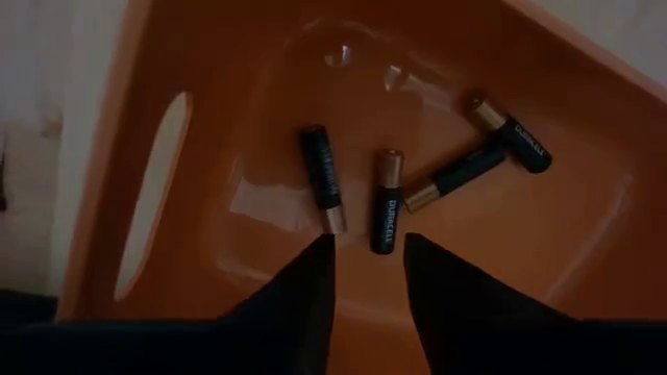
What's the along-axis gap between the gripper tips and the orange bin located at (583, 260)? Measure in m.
0.044 metres
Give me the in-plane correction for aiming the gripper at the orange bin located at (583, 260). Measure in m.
0.109 metres right, 0.032 metres down
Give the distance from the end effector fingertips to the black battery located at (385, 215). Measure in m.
0.030 metres
